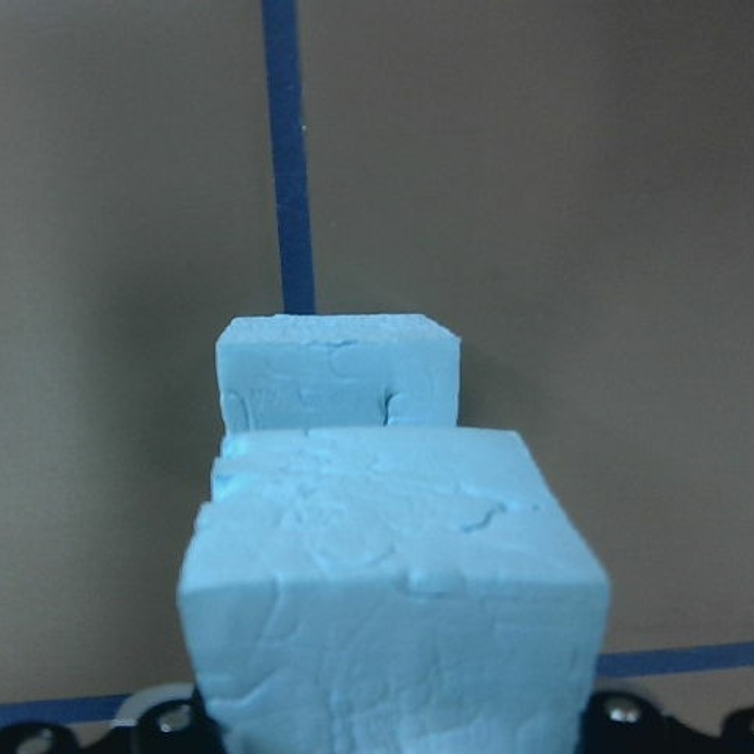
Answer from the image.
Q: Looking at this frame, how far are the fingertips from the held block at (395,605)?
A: 61 millimeters
